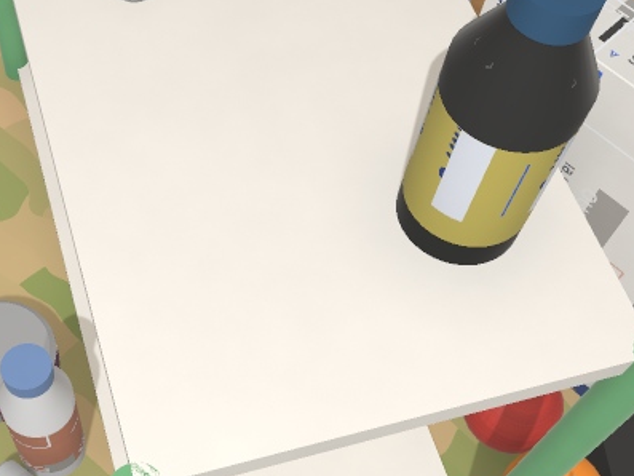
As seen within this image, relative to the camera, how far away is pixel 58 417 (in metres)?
0.56

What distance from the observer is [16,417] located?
556mm

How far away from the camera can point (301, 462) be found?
2.156 feet

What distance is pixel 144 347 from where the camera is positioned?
37.8cm

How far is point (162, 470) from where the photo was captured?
0.35 meters

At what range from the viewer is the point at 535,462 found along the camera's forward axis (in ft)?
1.67

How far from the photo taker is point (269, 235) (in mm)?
415

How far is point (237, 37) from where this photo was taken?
476 millimetres

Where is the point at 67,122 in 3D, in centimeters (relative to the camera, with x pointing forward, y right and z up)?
(43.5, -11.4, 5.3)

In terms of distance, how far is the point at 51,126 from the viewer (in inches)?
17.01
